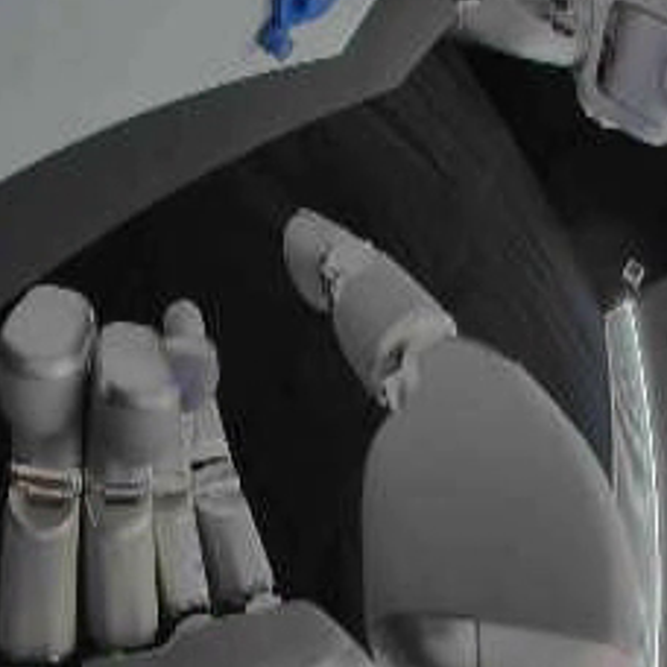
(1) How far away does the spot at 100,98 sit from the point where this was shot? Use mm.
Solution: Approximately 170 mm.
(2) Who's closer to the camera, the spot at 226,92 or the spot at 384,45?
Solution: The spot at 226,92, it seems.
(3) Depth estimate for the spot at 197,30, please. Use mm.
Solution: It's roughly 194 mm from the lens.
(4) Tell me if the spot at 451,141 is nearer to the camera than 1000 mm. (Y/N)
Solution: N
